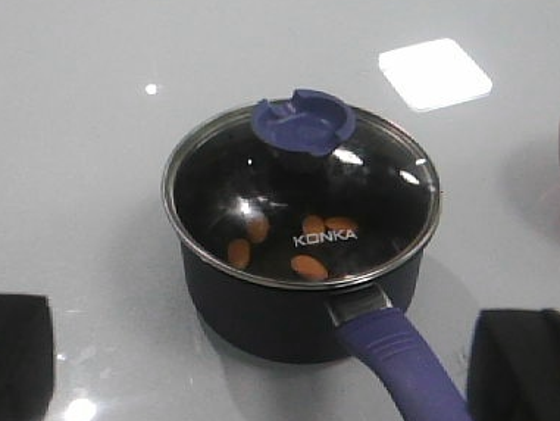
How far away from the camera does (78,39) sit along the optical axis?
715 mm

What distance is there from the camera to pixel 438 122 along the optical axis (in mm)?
625

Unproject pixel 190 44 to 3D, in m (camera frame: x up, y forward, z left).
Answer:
(0.164, 0.708, 0.089)

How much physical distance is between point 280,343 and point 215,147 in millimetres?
132

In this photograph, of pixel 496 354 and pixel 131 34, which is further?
pixel 131 34

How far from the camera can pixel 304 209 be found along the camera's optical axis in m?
0.41

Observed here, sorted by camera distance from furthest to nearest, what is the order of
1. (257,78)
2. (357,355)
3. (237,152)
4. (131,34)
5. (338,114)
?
(131,34) > (257,78) > (237,152) > (338,114) > (357,355)

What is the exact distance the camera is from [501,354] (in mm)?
95

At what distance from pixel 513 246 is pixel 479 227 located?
2.8 cm

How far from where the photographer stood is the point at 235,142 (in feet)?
1.55

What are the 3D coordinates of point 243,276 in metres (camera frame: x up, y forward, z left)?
(-0.035, 0.389, 0.020)

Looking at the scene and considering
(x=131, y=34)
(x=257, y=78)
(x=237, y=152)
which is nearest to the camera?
(x=237, y=152)

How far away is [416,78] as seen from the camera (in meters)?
0.67

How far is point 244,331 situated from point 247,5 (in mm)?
432

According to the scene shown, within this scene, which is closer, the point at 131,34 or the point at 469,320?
the point at 469,320

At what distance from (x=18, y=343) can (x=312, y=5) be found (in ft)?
2.32

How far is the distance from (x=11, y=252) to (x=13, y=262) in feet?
0.04

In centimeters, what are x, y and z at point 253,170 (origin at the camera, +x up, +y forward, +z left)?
(2.5, 43.6, 1.6)

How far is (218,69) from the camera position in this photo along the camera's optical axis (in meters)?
0.68

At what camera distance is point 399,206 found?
42.4 centimetres

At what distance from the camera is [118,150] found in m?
0.60

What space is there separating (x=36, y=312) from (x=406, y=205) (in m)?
0.34

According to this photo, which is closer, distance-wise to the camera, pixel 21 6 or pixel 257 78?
pixel 257 78
